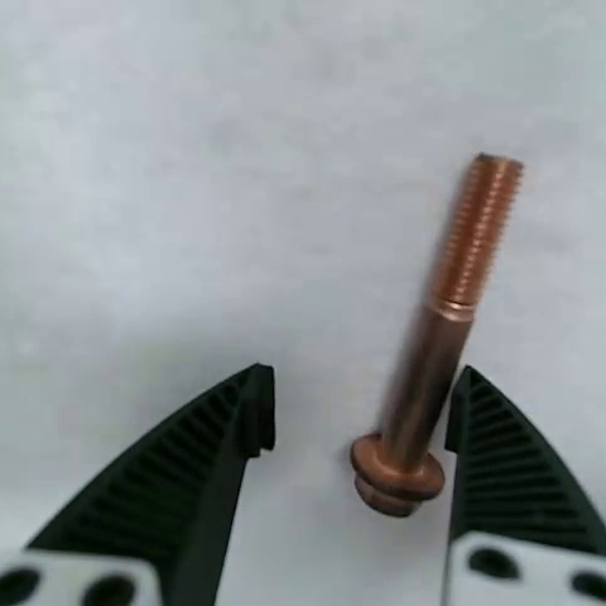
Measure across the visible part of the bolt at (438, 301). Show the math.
True span ~ 8.4 cm
Edges: (385, 512), (476, 156)
Apparent span = sqrt((476 - 385)**2 + (512 - 156)**2) = 367 px
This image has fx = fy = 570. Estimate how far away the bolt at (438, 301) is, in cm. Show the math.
Distance = focal length * true span / apparent span = 570 * 8.4 / 367 = 13.0 cm
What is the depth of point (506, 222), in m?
0.118
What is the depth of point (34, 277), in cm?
12.6
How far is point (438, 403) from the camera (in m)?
0.131
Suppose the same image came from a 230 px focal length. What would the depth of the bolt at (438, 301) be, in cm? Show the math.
Distance = focal length * true span / apparent span = 230 * 8.4 / 367 = 5.3 cm
